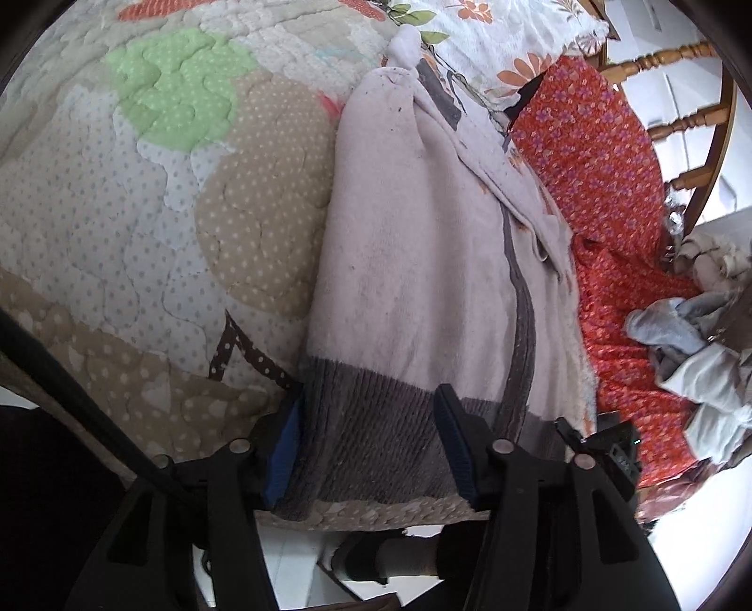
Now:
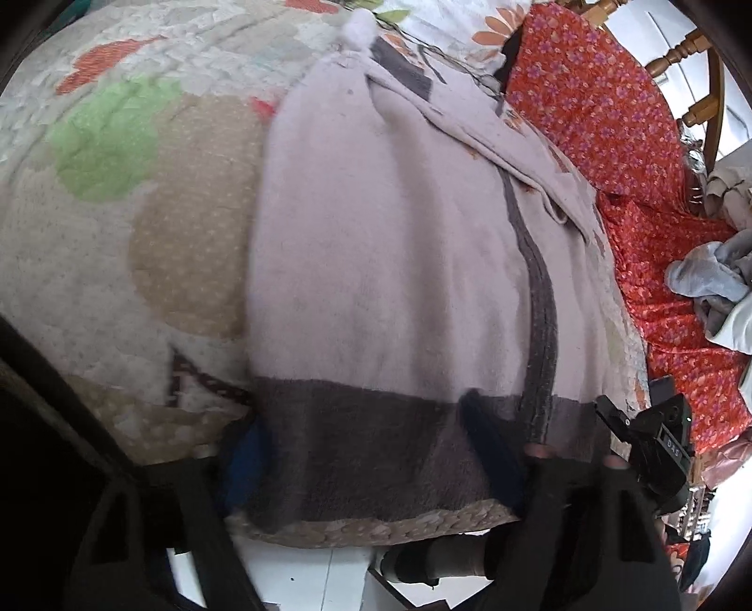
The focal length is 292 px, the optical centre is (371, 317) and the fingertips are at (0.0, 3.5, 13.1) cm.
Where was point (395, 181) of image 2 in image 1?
[430, 204]
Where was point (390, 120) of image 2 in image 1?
[428, 145]
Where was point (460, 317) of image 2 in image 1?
[471, 329]
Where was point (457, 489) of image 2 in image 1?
[444, 478]
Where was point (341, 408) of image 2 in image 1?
[374, 394]
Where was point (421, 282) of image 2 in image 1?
[444, 296]
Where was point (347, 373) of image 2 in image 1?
[383, 364]
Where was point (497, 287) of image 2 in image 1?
[494, 309]
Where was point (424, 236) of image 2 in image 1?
[449, 258]
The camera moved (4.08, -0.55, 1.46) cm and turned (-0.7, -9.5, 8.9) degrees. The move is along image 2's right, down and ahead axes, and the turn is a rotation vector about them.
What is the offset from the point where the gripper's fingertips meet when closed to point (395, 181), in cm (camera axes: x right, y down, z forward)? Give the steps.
Match in image 1: (430, 204)
Lens distortion: small
With the camera's turn undone = (430, 204) rotated by (0.7, 9.5, -8.9) degrees = (463, 183)
Parallax in x = 463 - 395 = 68 px
Pixels from centre = 463 - 371 = 92 px
Depth = (focal length * move right - pixels from centre * move ahead) / parallax = (292 * 4.08 - 92 * 1.46) / 68 = (1191.36 - 134.32) / 68 = 1057.04 / 68 = 15.5 cm
Right of the camera ~ 1.4 cm
Down from the camera ~ -7.8 cm
From the fingertips = (right, down, depth) - fingertips = (1.4, -7.8, 15.5) - (0.0, 3.5, 13.1) = (1.4, -11.3, 2.4) cm
Would closing now pinch that exact spot? no
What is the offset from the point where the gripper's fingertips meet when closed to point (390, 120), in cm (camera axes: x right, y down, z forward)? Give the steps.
Match in image 1: (428, 145)
Lens distortion: large, but it mostly cancels out here
With the camera's turn undone = (428, 145) rotated by (0.7, 9.5, -8.9) degrees = (451, 122)
Parallax in x = 451 - 390 = 61 px
Pixels from centre = 451 - 371 = 80 px
Depth = (focal length * move right - pixels from centre * move ahead) / parallax = (292 * 4.08 - 80 * 1.46) / 61 = (1191.36 - 116.8) / 61 = 1074.56 / 61 = 17.6 cm
Right of the camera ~ 1.4 cm
Down from the camera ~ -14.3 cm
From the fingertips = (right, down, depth) - fingertips = (1.4, -14.3, 17.6) - (0.0, 3.5, 13.1) = (1.4, -17.8, 4.5) cm
Would closing now pinch that exact spot? no
